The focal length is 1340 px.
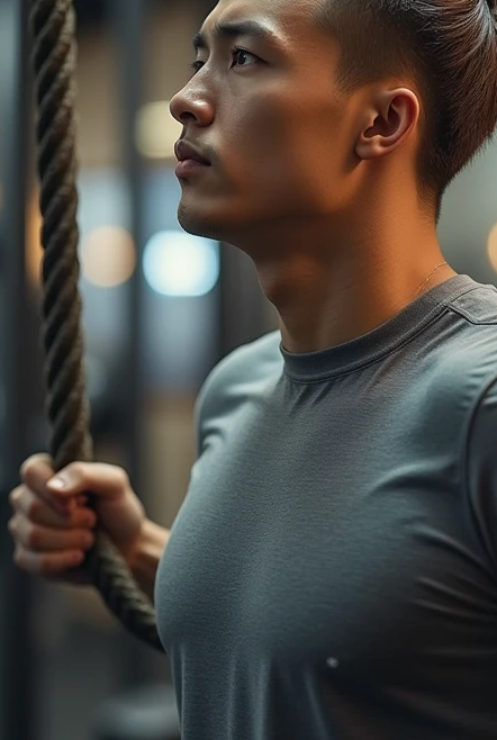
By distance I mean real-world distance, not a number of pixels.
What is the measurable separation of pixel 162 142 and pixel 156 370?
0.95 meters

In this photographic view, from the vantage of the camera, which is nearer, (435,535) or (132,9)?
(435,535)

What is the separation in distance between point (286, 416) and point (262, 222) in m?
0.14

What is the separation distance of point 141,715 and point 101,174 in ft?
12.5

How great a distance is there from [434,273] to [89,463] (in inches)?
11.9

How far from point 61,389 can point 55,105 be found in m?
0.20

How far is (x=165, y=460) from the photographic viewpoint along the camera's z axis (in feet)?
18.3

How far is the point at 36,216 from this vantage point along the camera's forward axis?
409 cm

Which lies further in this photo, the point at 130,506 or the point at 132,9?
the point at 132,9

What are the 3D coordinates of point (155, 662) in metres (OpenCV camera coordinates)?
(-0.34, 1.09, 4.99)

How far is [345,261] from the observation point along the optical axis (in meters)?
0.95

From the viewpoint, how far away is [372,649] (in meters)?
0.80

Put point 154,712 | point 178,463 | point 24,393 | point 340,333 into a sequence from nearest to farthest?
point 340,333, point 154,712, point 24,393, point 178,463

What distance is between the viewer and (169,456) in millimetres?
5570

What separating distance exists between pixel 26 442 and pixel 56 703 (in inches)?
81.5

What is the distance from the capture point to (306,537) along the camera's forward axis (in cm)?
87

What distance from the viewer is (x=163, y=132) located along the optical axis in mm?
5484

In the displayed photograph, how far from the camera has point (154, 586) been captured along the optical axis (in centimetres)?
110

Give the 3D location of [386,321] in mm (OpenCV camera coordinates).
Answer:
(97, -35, 941)

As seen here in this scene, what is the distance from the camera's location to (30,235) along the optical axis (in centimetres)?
312

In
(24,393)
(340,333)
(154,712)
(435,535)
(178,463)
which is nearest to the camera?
(435,535)

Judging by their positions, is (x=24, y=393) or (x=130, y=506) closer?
(x=130, y=506)

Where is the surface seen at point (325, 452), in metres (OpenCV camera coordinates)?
(0.05, 0.06, 0.90)
